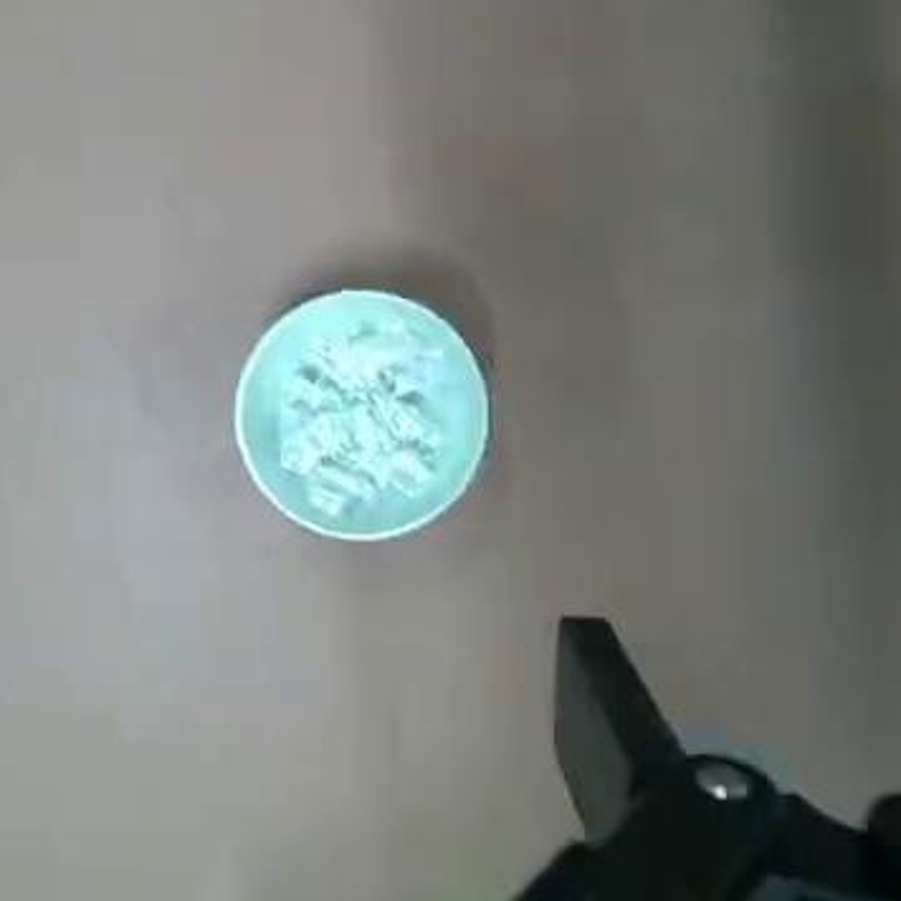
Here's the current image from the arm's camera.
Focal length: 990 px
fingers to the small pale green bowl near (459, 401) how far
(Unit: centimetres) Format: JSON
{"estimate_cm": 40.2}
